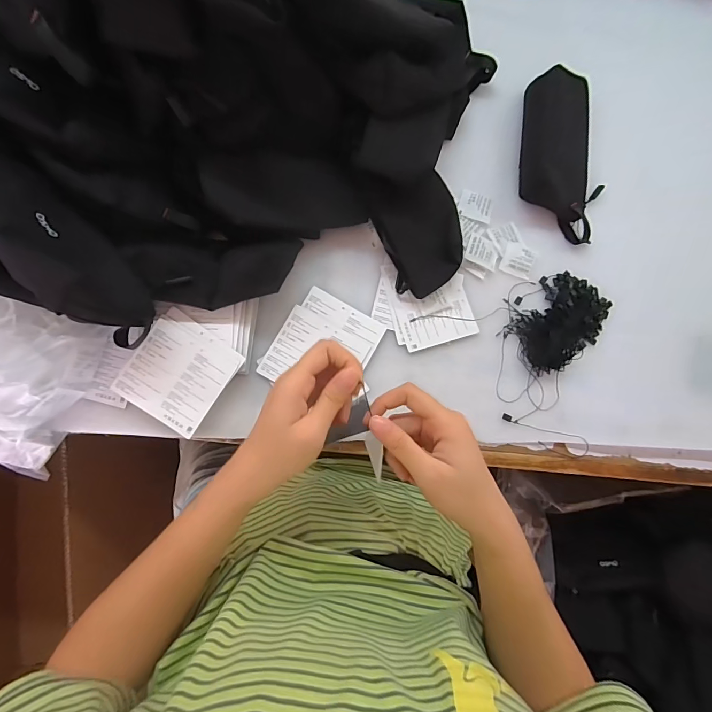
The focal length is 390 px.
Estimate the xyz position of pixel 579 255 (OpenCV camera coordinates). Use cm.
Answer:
(28.3, -12.8, 49.1)

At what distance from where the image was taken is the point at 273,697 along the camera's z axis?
0.21m

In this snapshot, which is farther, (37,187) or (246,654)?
(37,187)

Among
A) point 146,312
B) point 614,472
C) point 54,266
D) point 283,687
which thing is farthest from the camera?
point 614,472

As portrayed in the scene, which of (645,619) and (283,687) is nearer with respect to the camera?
(283,687)

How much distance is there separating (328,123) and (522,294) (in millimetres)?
297

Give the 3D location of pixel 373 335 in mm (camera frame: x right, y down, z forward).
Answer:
(21, -23, 447)

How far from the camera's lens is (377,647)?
0.837ft

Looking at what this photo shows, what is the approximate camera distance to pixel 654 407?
0.48 meters

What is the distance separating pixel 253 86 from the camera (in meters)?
0.37

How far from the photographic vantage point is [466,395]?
457 mm

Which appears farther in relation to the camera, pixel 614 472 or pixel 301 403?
pixel 614 472

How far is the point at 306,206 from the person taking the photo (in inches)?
17.54

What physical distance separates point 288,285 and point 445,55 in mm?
290

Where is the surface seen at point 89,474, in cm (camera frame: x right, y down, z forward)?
(-48.6, 21.7, 70.6)

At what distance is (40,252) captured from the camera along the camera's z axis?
317 millimetres

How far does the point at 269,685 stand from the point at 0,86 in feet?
1.67

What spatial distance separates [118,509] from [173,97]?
0.71m

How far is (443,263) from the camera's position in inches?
17.41

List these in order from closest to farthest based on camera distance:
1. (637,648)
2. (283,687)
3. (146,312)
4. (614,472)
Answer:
(283,687) < (146,312) < (614,472) < (637,648)

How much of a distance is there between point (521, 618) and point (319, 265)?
385mm

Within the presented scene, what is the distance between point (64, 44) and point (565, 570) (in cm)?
92.8

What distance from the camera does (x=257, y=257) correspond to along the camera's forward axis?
1.285 feet
